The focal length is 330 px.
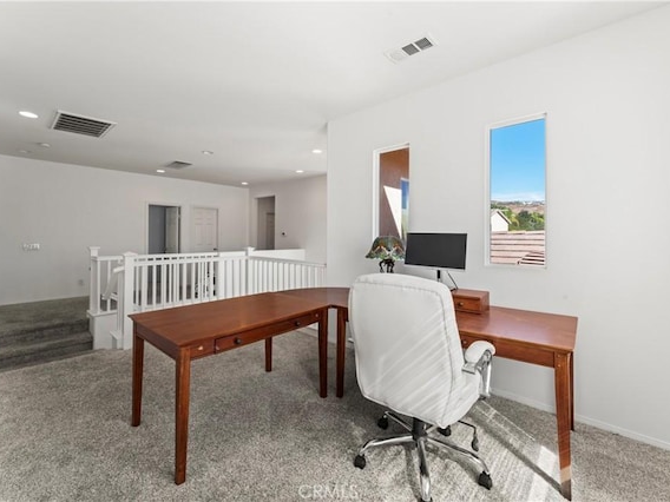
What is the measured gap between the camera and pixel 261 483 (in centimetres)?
162

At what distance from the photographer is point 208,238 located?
311 inches

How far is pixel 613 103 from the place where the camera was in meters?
2.12

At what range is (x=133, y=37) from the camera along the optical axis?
2166mm

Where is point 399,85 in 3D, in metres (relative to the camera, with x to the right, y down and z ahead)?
(0.56, -1.46, 2.91)

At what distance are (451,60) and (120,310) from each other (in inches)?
167

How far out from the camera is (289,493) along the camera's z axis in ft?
5.11

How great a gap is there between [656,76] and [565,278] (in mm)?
1308

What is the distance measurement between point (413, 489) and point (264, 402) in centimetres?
121

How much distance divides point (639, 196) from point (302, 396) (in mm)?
2600

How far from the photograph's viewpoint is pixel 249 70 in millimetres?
2632

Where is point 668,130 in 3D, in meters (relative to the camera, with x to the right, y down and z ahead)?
(1.94, -0.71, 1.96)

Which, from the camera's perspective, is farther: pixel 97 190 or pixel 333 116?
pixel 97 190

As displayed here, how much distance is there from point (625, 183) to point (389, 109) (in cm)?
197

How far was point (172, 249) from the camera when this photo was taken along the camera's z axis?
762cm

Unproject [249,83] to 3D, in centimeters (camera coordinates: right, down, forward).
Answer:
(-75, -148, 286)

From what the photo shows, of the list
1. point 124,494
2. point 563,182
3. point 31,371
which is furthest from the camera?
point 31,371

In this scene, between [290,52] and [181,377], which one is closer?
[181,377]

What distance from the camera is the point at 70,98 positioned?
308 centimetres

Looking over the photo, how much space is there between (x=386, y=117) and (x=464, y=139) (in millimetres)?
866

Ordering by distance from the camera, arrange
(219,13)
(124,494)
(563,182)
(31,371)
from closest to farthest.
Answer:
(124,494) → (219,13) → (563,182) → (31,371)

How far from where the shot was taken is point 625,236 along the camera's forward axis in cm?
209

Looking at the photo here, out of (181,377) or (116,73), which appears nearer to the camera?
(181,377)
